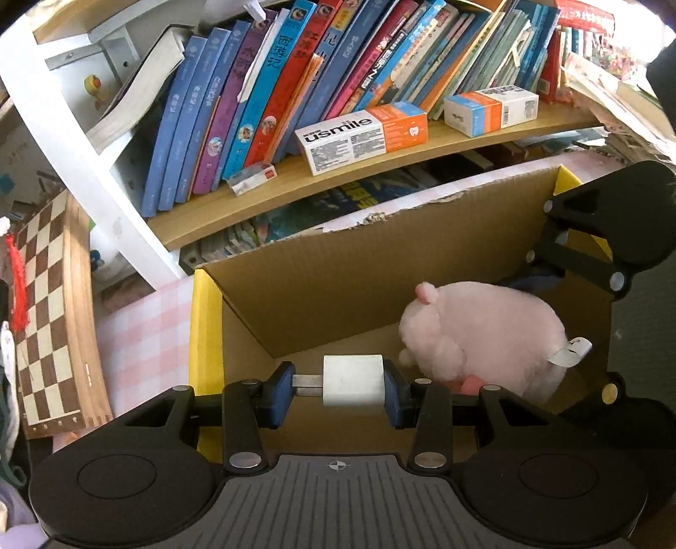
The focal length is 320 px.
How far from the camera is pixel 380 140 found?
31.6cm

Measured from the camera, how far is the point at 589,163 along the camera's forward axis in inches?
12.84

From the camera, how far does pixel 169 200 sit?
13.55 inches

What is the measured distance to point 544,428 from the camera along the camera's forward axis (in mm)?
62

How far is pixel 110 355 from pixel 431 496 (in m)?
0.373

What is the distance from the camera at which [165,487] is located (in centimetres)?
4.6

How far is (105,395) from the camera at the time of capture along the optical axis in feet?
0.789

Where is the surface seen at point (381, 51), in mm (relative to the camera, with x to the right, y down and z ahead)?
(48, -273, 280)

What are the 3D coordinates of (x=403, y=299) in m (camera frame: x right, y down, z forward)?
(0.045, 0.005, 0.218)

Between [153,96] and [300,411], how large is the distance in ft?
1.012

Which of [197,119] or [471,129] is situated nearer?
[197,119]

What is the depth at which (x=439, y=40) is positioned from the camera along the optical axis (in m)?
0.281

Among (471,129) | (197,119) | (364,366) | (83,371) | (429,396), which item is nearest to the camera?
(429,396)

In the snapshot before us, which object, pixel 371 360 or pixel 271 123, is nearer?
pixel 371 360

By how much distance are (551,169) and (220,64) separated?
31.9 cm

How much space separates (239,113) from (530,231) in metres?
0.308

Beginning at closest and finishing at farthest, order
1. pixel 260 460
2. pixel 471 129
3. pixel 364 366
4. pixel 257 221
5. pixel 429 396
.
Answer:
pixel 260 460 < pixel 429 396 < pixel 364 366 < pixel 471 129 < pixel 257 221

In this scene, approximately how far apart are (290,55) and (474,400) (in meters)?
0.348

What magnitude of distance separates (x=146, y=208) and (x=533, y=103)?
540mm

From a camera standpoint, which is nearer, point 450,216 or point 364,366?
point 364,366

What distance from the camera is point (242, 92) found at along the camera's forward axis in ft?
0.905

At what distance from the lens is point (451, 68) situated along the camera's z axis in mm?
305

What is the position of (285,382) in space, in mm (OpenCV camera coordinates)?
(-21, 36, 121)
